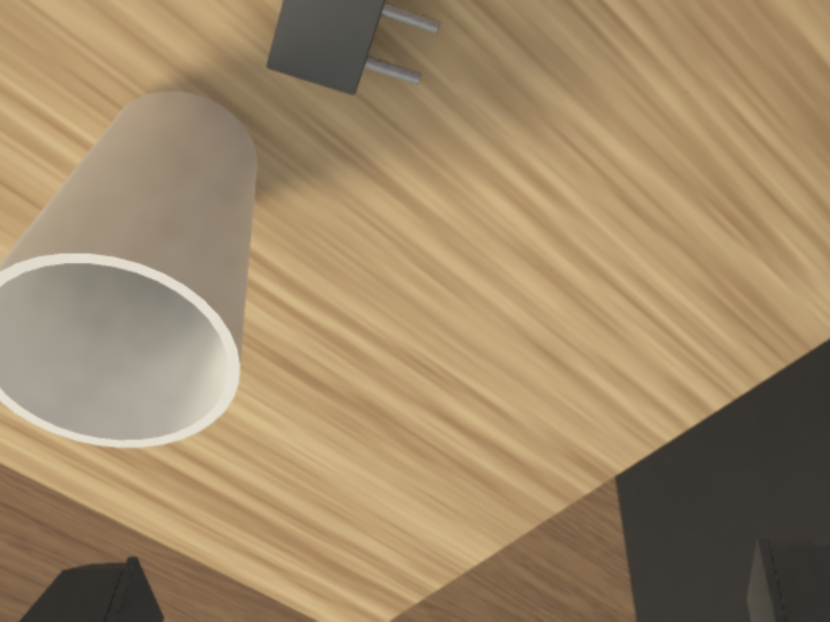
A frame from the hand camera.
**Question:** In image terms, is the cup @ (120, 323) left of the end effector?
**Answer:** Yes.

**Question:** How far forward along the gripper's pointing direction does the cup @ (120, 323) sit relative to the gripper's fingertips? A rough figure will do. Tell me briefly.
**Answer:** 18 centimeters from the fingertips.

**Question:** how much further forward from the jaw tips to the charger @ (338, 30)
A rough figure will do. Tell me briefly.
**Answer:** About 23 centimeters.

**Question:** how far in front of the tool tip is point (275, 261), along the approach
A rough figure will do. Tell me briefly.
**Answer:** That'd be 24 centimeters.

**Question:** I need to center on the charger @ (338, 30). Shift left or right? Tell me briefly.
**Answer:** Left, judging by the image.

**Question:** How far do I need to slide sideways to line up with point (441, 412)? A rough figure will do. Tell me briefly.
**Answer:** Something like 3 centimeters to the left.

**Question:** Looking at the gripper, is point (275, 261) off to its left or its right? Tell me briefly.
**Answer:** Point (275, 261)? left.

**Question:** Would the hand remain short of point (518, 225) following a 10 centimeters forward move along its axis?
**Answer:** Yes.

